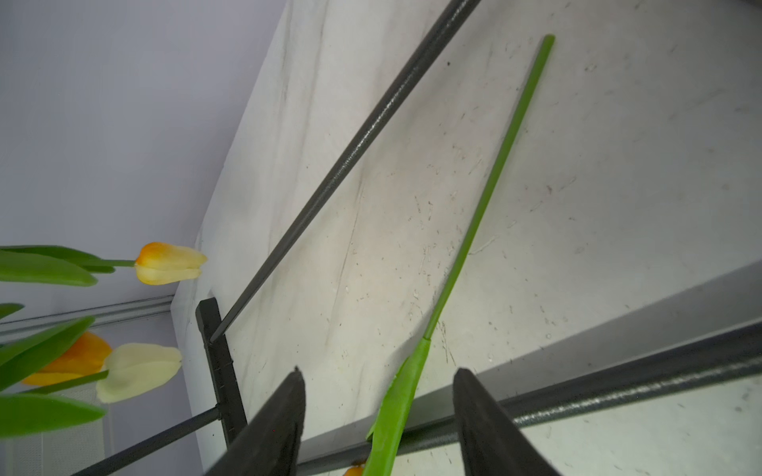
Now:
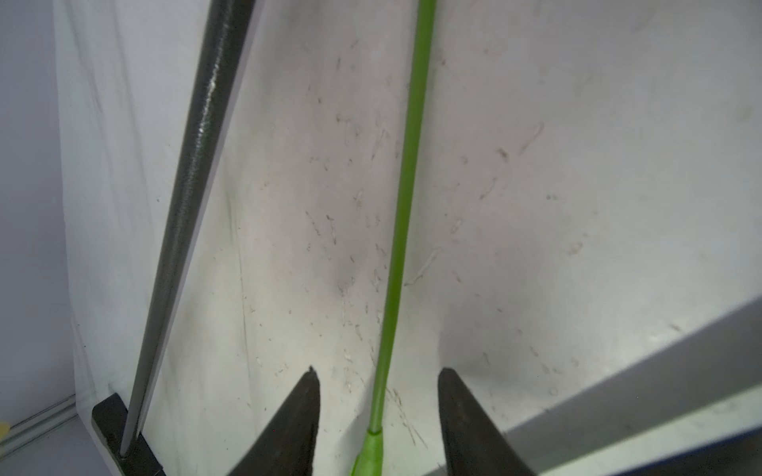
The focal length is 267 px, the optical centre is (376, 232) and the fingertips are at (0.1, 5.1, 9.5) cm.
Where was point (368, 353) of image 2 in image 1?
[431, 294]
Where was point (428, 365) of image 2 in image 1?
[470, 308]
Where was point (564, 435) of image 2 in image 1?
[549, 365]
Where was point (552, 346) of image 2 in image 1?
[554, 307]
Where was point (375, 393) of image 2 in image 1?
[429, 321]
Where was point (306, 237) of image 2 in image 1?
[410, 211]
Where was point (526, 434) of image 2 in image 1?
[525, 362]
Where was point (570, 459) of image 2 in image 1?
[549, 381]
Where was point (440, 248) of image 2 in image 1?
[497, 235]
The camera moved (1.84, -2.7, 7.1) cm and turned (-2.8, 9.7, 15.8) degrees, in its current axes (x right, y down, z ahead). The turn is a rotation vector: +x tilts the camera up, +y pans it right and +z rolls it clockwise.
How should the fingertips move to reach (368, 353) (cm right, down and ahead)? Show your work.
Same point in image 1: (431, 294)
Lens distortion: small
With the camera's turn undone = (431, 294) rotated by (2.8, -9.7, -15.8) degrees = (398, 269)
Disparity in y = 269 − 353 = -84 px
Pixels from centre = 269 − 232 = 37 px
Depth = (focal length × move down − pixels from centre × move ahead) ÷ disparity = (267 × (-2.7) − 37 × 7.1) ÷ (-84) = (-720.9 − 262.7) ÷ (-84) = -983.6 ÷ (-84) = 11.7 cm
Right of the camera ≈ -0.3 cm
Down from the camera ≈ 4.9 cm
From the fingertips = (right, down, depth) − fingertips = (-0.3, 4.9, 11.7) − (0.1, 5.1, 9.5) = (-0.4, -0.2, 2.2) cm
Between the fingers? no
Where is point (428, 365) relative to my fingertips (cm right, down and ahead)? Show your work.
Same point in image 1: (470, 308)
Lens distortion: small
With the camera's turn undone = (470, 308) rotated by (2.8, -9.7, -15.8) degrees = (436, 270)
Disparity in y = 270 − 365 = -95 px
Pixels from centre = 270 − 232 = 38 px
Depth = (focal length × move down − pixels from centre × move ahead) ÷ disparity = (267 × (-2.7) − 38 × 7.1) ÷ (-95) = (-720.9 − 269.8) ÷ (-95) = -990.7 ÷ (-95) = 10.4 cm
Right of the camera ≈ 2.0 cm
Down from the camera ≈ 4.8 cm
From the fingertips = (right, down, depth) − fingertips = (2.0, 4.8, 10.4) − (0.1, 5.1, 9.5) = (1.9, -0.3, 0.9) cm
Between the fingers? maybe
